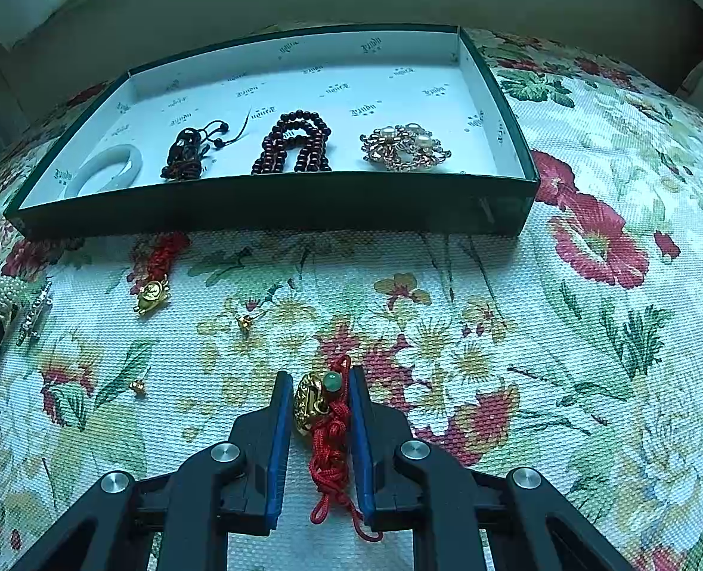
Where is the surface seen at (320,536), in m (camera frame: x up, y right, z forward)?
(-0.082, -0.008, 0.099)

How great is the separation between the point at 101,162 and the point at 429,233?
0.824 feet

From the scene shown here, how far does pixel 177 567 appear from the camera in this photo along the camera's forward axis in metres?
0.039

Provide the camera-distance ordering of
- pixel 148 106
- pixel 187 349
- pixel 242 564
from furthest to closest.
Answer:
pixel 148 106
pixel 187 349
pixel 242 564

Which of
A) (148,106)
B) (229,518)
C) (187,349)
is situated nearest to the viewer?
(229,518)

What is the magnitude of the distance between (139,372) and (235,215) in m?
0.085

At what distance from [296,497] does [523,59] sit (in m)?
0.443

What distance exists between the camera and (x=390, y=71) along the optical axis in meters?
0.259

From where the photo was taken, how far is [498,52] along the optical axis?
329 millimetres

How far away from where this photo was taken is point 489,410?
0.119 metres

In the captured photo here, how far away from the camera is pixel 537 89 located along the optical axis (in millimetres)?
242

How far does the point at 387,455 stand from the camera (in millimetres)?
74

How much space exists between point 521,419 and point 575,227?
0.342 feet

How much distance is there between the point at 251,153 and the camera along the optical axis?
8.25 inches

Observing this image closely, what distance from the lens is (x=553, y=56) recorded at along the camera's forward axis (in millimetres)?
333

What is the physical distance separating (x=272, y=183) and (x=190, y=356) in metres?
0.079

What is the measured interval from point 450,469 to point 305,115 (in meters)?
0.198

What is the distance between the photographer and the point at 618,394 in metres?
0.114

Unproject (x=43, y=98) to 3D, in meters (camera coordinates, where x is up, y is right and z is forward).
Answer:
(0.378, -0.593, 0.455)

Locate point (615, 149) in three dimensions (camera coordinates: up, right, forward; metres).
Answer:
(0.096, 0.189, 0.196)

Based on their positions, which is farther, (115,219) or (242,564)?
(115,219)

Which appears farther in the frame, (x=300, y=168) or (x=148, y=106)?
(x=148, y=106)

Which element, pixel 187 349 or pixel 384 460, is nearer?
pixel 384 460
